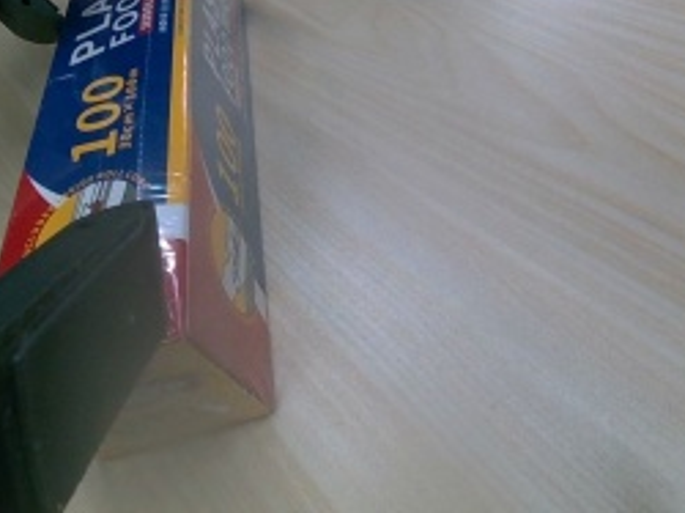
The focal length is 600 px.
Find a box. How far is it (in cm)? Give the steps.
Position in the image: (135, 61)
Edge pixels: (25, 161), (252, 143)
Size in the image = √((252 - 25)² + (161 - 143)²) = 228 px
Real size ≈ 7.4 cm
Distance = focal length · real size / size in the image = 600 · 7.4 / 228 = 19.5 cm
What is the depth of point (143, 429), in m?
0.16
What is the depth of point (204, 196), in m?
0.16
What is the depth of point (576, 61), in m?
0.23
